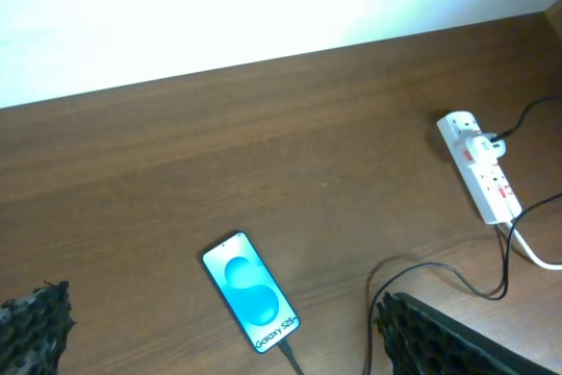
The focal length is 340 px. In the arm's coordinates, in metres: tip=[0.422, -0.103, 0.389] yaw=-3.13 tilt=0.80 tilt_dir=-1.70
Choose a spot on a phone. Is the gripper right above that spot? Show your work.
Phone: at (250, 292)
Where the gripper would land: (188, 306)
Error right in the image ≈ 0.086 m
Error up in the image ≈ 0.021 m
Image right, in the arm's axes = (cos(yaw), sin(yaw)) = (cos(-3.13), sin(-3.13)) = (-1.000, -0.012)
Image up, in the arm's axes = (-sin(yaw), cos(yaw)) = (0.012, -1.000)
Move = error right · image right + error up · image up = 0.086 · (-1.000, -0.012) + 0.021 · (0.012, -1.000) = (-0.086, -0.022) m
New position = tip + move = (0.422, -0.103) + (-0.086, -0.022) = (0.336, -0.125) m
Length of the move = √((-0.086)² + (-0.022)²) = 0.089 m
Lined up (within 0.02 m)? 0.089 ≥ 0.02, so no
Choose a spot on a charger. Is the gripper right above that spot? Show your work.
Charger: at (291, 358)
Where the gripper would land: (188, 306)
Error right in the image ≈ 0.147 m
Error up in the image ≈ -0.068 m
Image right, in the arm's axes = (cos(yaw), sin(yaw)) = (cos(-3.13), sin(-3.13)) = (-1.000, -0.012)
Image up, in the arm's axes = (-sin(yaw), cos(yaw)) = (0.012, -1.000)
Move = error right · image right + error up · image up = 0.147 · (-1.000, -0.012) + (-0.068) · (0.012, -1.000) = (-0.148, 0.066) m
New position = tip + move = (0.422, -0.103) + (-0.148, 0.066) = (0.274, -0.037) m
Length of the move = √((-0.148)² + 0.066²) = 0.162 m
Lined up (within 0.02 m)? 0.162 ≥ 0.02, so no
